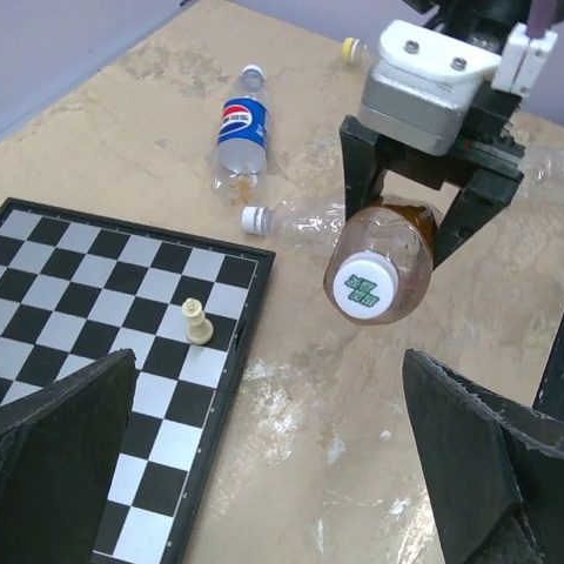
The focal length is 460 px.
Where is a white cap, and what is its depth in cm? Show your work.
Pixel: (364, 284)
Endpoints: (350, 316), (380, 255)
Apparent size = √((380 − 350)² + (316 − 255)²) = 68 px
True size ≈ 3.3 cm
Depth = focal length × true size ÷ apparent size = 460 × 3.3 ÷ 68 = 22.3 cm
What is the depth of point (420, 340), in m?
0.46
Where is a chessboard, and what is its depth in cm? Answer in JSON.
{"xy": [56, 288], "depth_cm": 45.6}
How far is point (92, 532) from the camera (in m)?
0.12
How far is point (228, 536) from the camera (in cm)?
36.6
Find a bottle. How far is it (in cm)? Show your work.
Pixel: (240, 159)
Endpoints: (218, 132), (268, 136)
Apparent size = √((268 − 218)² + (136 − 132)²) = 50 px
True size ≈ 5.8 cm
Depth = focal length × true size ÷ apparent size = 460 × 5.8 ÷ 50 = 53.4 cm
